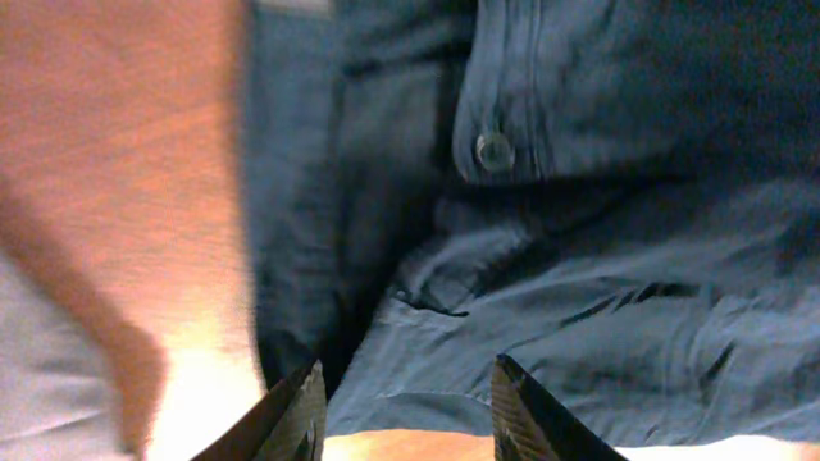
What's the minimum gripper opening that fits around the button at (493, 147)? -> 1.9 cm
